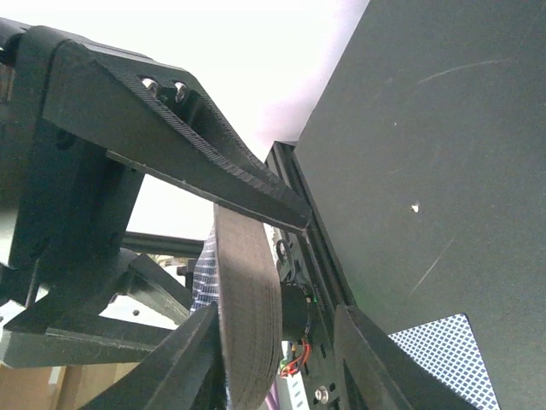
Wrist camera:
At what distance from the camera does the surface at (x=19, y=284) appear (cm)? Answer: 10.7
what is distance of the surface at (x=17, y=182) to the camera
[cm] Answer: 9.1
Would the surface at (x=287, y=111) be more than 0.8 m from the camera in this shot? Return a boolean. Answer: False
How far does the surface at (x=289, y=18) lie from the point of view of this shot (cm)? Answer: 46.6
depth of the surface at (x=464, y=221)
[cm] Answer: 23.6
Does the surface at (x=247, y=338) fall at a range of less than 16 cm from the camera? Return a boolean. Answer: True
